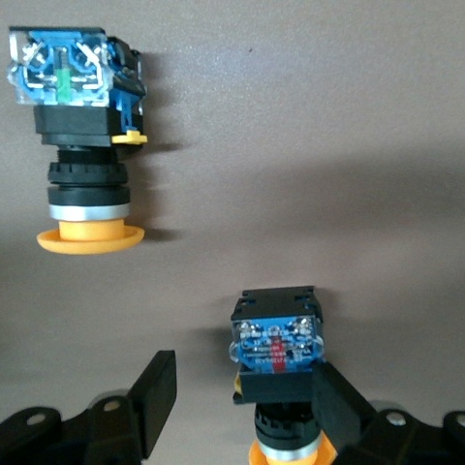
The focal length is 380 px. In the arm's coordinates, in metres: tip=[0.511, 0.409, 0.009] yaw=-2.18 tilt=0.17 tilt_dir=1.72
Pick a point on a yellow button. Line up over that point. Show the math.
Yellow button: at (275, 358)
Going straight down, the gripper lands at: (249, 370)
Error right in the picture ≈ 0.013 m
Error up in the picture ≈ 0.018 m
Picture right, in the arm's axes = (cos(yaw), sin(yaw)) = (cos(-2.18), sin(-2.18)) = (-0.572, -0.820)
Picture up, in the arm's axes = (-sin(yaw), cos(yaw)) = (0.820, -0.572)
Move = error right × picture right + error up × picture up = 0.013 × (-0.572, -0.820) + 0.018 × (0.820, -0.572) = (0.007, -0.021) m
Goal = tip + move = (0.511, 0.409) + (0.007, -0.021) = (0.518, 0.388) m
Length of the move = √(0.007² + (-0.021)²) = 0.022 m
Lined up before moving (within 0.02 m)? 0.022 ≥ 0.02, so no
